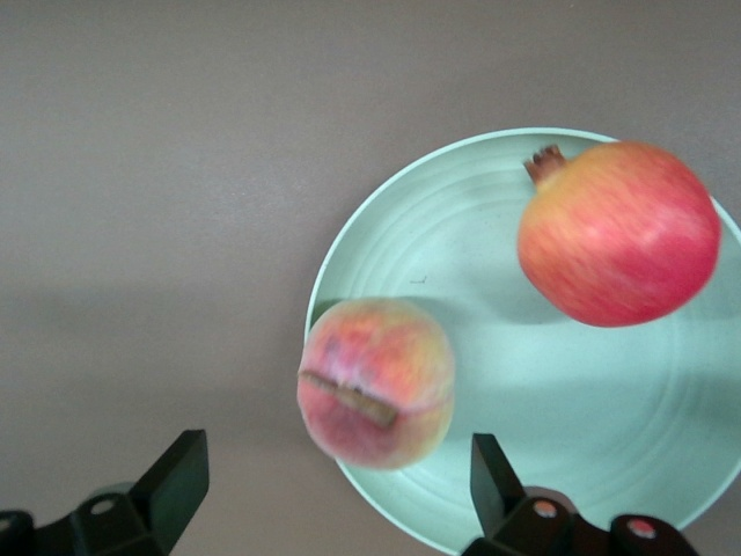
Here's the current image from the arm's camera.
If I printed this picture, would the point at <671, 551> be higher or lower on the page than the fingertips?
lower

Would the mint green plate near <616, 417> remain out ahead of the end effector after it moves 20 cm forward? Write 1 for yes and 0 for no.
0

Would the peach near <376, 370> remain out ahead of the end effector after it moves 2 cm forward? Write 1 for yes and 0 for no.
1

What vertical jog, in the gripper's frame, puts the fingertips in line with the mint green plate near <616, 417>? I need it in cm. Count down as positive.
2.4

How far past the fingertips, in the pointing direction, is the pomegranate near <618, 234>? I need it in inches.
0.3

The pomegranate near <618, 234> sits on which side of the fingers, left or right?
right

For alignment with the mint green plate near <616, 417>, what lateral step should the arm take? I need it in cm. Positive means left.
-14.4

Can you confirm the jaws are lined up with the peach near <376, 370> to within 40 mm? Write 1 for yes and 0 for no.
1

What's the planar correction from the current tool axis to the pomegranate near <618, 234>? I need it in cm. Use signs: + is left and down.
-10.1, -7.6

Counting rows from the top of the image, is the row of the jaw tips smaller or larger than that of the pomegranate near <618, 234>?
larger

